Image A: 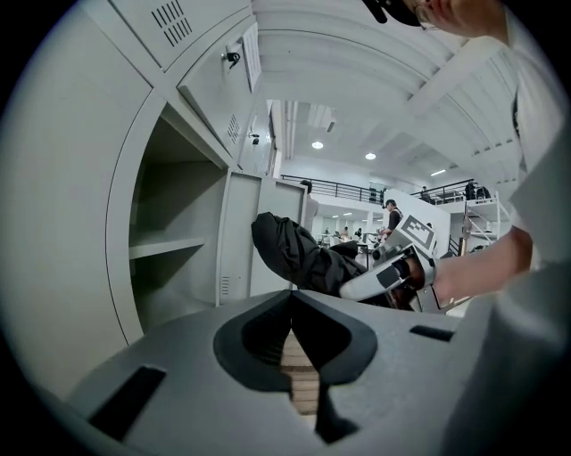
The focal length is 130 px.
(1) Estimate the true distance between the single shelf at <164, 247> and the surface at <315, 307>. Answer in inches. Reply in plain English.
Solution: The distance is about 11.4 inches.
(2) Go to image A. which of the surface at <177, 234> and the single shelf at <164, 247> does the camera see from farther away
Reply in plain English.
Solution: That would be the surface at <177, 234>.
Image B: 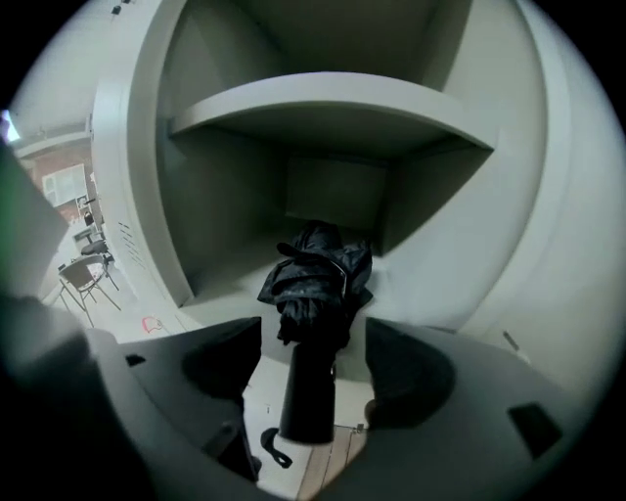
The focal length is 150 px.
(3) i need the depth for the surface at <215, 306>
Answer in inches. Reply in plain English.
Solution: The surface at <215, 306> sits about 6.0 inches away.
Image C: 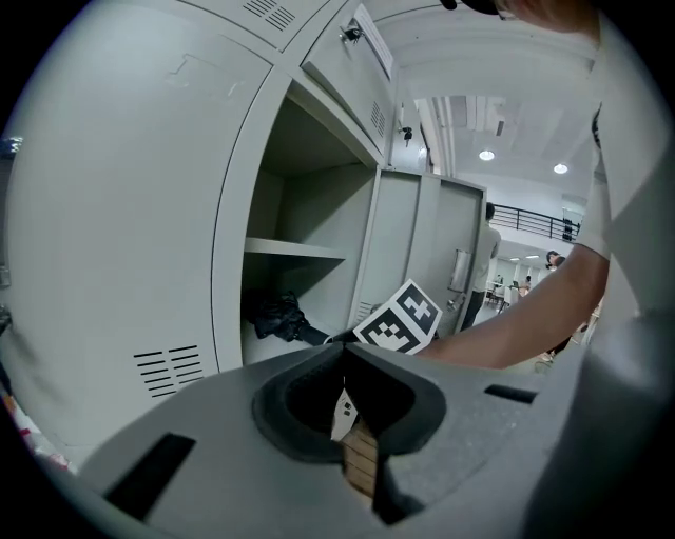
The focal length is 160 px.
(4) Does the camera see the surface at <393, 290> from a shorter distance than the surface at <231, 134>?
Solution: nope
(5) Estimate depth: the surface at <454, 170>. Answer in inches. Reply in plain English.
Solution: The camera is 168.4 inches from the surface at <454, 170>.
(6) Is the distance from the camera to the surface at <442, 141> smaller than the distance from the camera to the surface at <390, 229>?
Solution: nope
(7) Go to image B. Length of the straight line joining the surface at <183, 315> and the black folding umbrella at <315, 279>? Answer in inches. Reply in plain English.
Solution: approx 6.5 inches
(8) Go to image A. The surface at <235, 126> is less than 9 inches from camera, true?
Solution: nope
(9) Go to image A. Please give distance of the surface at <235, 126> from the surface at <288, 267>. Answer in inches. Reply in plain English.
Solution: Close to 15.5 inches.
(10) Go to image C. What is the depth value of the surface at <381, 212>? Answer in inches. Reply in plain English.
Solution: It's 13.2 inches away.
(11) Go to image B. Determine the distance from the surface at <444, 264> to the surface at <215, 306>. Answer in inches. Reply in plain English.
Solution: My estimate is 9.6 inches.
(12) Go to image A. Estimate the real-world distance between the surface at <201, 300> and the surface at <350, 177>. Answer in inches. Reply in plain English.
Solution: Close to 249.2 inches.
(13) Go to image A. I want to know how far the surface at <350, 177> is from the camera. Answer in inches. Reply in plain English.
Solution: I'd estimate 212.0 inches.
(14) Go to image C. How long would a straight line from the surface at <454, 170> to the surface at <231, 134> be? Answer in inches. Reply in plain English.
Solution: approx 262.3 inches
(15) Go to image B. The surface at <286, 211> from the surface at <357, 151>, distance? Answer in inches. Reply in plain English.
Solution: About 11.4 inches.
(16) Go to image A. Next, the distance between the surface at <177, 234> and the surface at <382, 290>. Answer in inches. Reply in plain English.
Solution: The distance is about 20.2 inches.
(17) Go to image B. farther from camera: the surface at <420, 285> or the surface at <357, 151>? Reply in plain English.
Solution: The surface at <357, 151>.
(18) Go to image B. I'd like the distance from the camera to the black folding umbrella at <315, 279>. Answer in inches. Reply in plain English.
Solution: Around 5.2 inches.
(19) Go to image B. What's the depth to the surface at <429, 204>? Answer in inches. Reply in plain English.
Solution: I'd estimate 5.6 inches.
